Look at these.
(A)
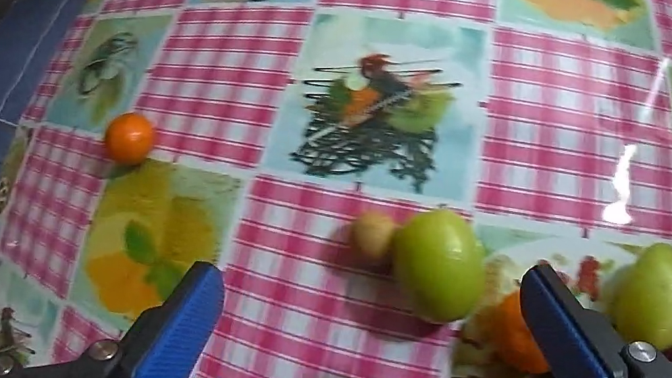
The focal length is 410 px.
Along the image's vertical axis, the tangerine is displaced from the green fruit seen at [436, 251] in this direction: down.
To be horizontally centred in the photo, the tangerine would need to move left.
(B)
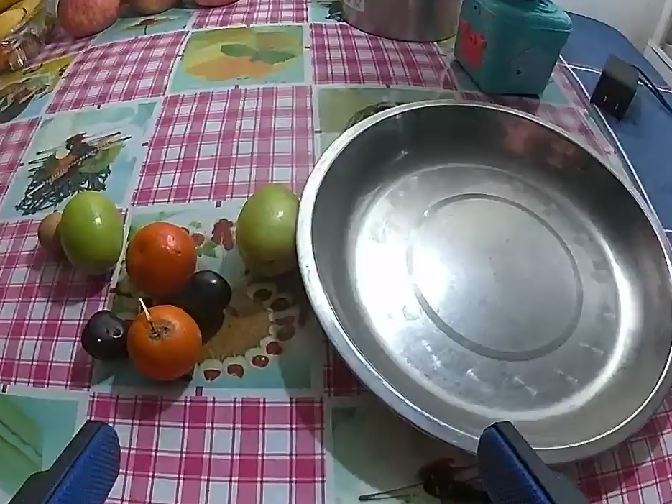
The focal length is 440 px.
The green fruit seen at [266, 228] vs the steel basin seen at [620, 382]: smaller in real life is the green fruit.
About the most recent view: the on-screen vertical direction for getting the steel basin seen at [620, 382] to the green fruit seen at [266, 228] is up
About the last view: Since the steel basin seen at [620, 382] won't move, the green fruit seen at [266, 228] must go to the right in the image to meet it.
